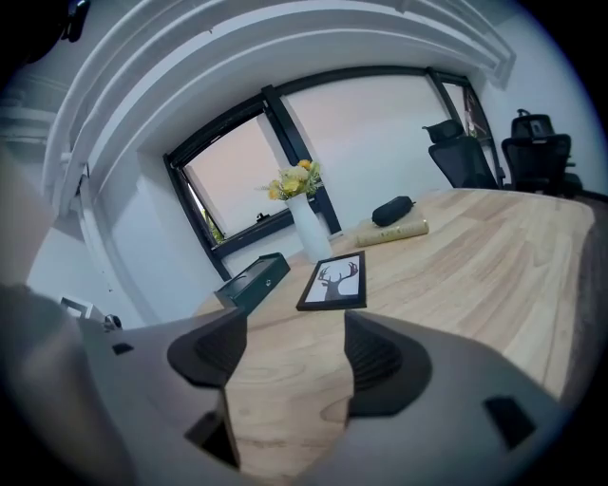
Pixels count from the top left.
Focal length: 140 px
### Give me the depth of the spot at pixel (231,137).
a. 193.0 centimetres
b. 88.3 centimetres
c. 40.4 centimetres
b. 88.3 centimetres

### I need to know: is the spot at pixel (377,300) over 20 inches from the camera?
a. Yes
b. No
b. No

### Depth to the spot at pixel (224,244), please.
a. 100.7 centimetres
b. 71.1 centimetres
a. 100.7 centimetres

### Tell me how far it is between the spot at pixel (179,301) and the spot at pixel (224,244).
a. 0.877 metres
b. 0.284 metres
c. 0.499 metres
c. 0.499 metres

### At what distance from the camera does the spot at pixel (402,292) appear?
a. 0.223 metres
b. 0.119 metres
a. 0.223 metres

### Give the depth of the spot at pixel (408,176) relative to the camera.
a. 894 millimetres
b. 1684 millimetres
a. 894 millimetres

